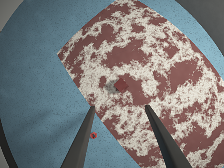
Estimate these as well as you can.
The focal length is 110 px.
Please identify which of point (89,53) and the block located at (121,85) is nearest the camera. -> the block located at (121,85)
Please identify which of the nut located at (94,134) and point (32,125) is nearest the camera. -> the nut located at (94,134)
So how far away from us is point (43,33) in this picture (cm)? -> 39.0 cm
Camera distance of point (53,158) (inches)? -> 12.2 in
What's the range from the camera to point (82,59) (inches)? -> 12.3 in
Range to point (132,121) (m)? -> 0.257 m
